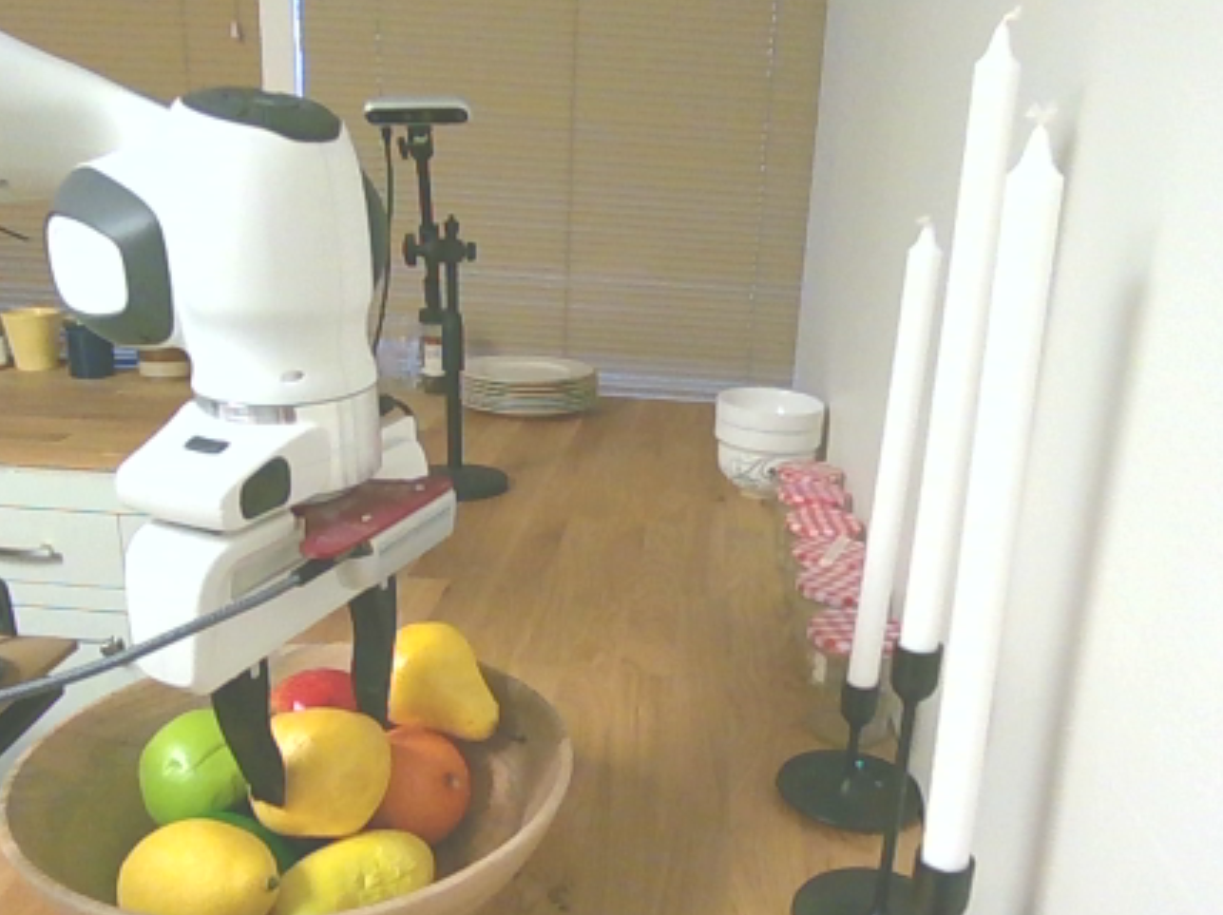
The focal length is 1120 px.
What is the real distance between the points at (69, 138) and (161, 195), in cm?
22.3
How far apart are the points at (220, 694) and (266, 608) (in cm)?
5.4
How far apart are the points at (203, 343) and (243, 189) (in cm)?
7.6
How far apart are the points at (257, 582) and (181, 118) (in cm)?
20.8
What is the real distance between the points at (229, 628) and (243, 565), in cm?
3.0
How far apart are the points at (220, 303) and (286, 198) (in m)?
0.055
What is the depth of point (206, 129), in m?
0.470
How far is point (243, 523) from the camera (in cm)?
50.2
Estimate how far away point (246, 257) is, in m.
0.479
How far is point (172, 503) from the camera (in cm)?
48.1
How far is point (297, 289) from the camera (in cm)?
48.9
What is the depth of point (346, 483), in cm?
53.7
